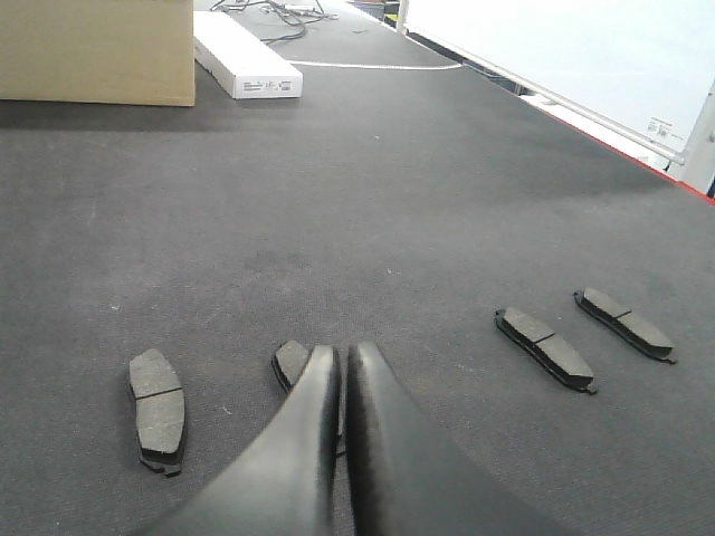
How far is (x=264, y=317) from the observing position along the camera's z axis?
20.08 inches

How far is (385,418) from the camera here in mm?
89

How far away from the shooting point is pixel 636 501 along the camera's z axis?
1.288 ft

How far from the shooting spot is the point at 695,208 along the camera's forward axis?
2.837 ft

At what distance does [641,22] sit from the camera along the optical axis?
1.040 m

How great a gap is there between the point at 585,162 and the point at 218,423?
83.0cm

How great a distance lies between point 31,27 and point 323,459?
95.8 cm

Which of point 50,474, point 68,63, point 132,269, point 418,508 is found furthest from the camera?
point 68,63

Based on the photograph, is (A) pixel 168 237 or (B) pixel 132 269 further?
(A) pixel 168 237

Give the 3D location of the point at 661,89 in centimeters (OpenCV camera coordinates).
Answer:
(58.3, -28.3, 101.1)

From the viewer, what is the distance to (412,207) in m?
0.748

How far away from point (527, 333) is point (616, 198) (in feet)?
1.484

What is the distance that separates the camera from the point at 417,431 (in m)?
0.085

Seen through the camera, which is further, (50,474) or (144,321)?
(144,321)

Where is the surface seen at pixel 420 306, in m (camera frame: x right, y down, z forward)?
(0.079, 0.063, 0.556)

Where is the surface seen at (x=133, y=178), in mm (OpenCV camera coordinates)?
(-273, -86, 721)

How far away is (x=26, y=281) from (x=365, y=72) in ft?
3.356

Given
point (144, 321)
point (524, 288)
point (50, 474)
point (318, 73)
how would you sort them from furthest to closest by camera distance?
1. point (318, 73)
2. point (524, 288)
3. point (144, 321)
4. point (50, 474)

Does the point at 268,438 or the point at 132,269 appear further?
the point at 132,269

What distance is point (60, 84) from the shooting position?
0.894 meters

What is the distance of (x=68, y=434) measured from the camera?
0.381 meters

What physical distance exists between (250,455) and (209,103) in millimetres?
999

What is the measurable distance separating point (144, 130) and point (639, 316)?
730 mm
